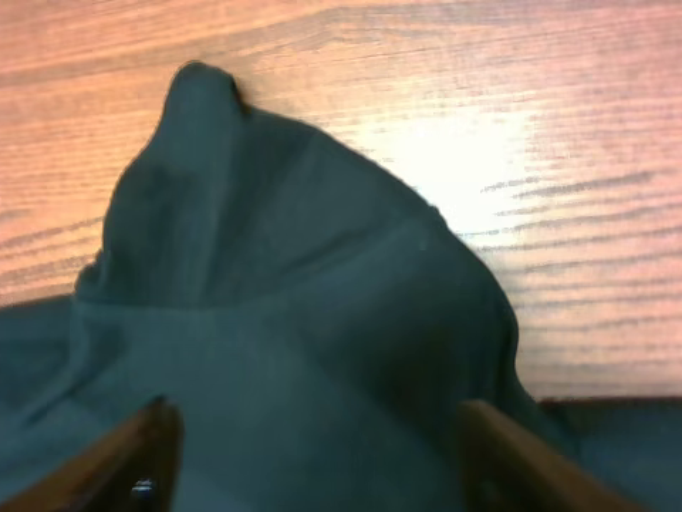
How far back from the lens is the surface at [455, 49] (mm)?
241mm
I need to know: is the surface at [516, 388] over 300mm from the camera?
no
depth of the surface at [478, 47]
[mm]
239mm
